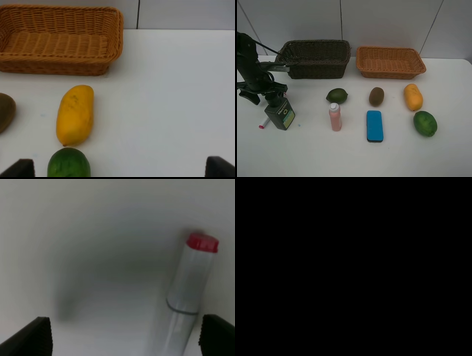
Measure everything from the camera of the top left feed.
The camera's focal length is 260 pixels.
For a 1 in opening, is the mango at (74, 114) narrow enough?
no
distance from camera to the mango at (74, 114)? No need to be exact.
16 in
